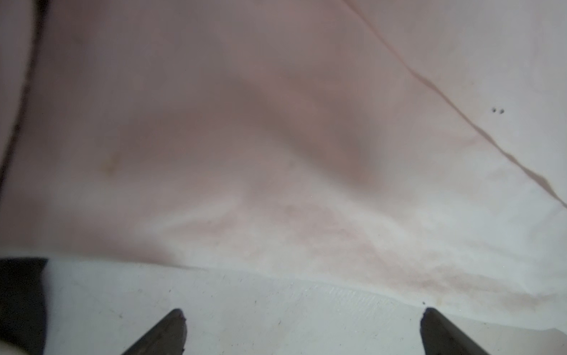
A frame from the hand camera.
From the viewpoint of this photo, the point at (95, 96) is 0.080 metres away.
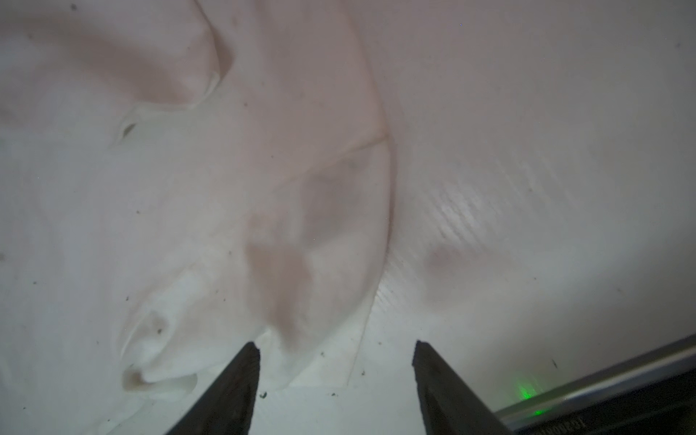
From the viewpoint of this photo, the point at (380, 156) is 0.111 metres away.
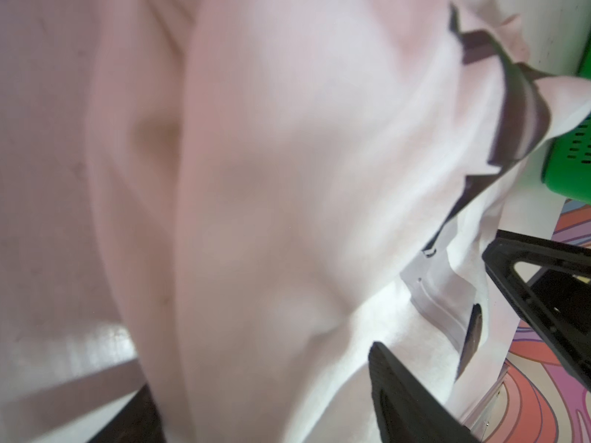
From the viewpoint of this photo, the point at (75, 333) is 0.071 metres away.
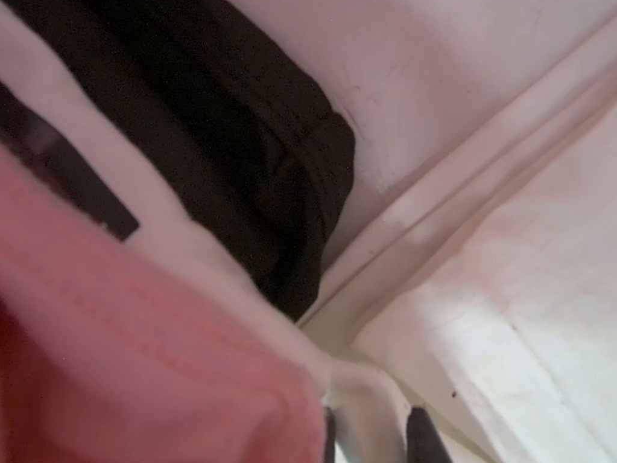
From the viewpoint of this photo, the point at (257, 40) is 0.103 metres away.
